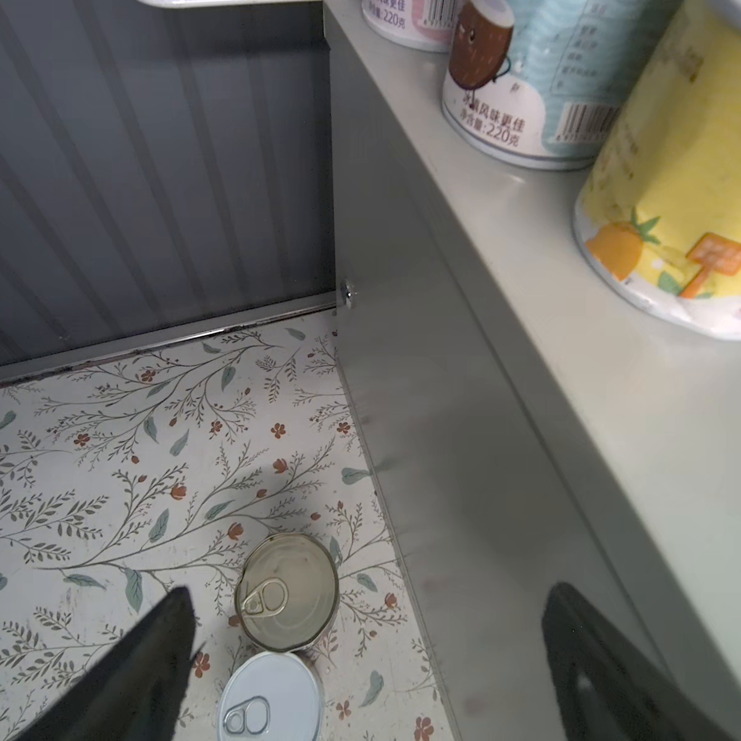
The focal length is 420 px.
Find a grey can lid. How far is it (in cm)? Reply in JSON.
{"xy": [272, 698], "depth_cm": 30.7}
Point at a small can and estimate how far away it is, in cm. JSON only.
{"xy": [548, 60], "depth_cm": 13.0}
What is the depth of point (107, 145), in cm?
37.1
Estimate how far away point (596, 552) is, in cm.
11.0
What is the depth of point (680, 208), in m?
0.096
